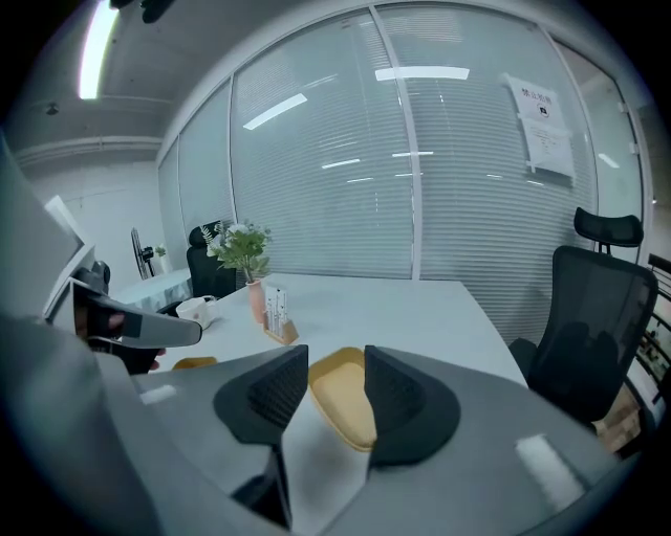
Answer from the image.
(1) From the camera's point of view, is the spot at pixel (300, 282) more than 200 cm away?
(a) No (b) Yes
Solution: (a) No
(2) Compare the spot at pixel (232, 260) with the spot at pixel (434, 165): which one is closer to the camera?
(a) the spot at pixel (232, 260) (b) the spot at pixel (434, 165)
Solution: (a) the spot at pixel (232, 260)
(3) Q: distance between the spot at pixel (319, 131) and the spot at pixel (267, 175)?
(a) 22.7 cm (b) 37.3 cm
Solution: (b) 37.3 cm
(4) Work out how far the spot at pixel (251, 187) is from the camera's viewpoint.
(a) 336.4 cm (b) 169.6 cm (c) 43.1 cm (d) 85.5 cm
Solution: (d) 85.5 cm
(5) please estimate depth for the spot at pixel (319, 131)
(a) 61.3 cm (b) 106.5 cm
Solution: (a) 61.3 cm
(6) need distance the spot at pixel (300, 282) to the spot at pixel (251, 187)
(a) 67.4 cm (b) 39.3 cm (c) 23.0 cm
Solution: (a) 67.4 cm
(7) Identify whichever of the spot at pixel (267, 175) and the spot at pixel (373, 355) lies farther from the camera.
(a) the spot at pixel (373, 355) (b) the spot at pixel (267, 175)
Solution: (b) the spot at pixel (267, 175)
